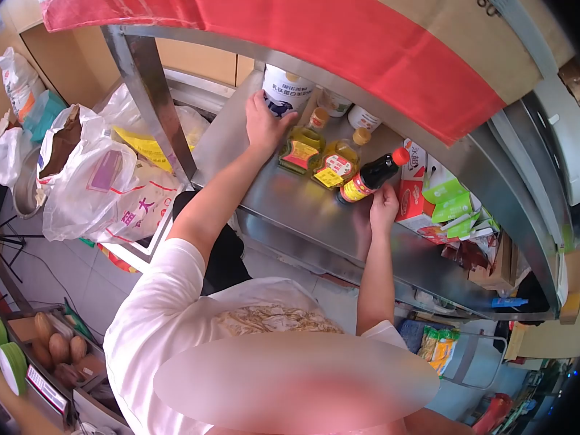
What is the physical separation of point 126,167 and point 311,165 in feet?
1.531

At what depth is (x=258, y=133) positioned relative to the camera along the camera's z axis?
1.559ft

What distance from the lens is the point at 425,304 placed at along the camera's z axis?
1063 mm

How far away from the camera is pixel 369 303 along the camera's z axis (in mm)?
469

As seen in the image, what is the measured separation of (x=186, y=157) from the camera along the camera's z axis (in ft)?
1.366

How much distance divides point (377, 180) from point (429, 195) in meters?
0.180

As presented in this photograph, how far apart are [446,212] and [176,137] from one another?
24.21 inches

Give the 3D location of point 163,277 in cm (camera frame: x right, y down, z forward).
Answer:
(-16.6, 8.2, 25.5)

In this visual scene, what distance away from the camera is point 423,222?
1.739 ft

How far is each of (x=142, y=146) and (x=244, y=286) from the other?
0.496 metres

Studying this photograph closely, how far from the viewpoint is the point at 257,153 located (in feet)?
1.515

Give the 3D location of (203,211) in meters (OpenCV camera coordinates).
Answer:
(-0.154, -0.011, 0.377)

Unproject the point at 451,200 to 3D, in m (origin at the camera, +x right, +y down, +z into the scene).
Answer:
(0.415, -0.040, 0.457)

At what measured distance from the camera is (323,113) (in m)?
0.348

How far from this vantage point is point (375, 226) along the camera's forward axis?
53.2cm

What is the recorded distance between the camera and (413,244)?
65.9 centimetres
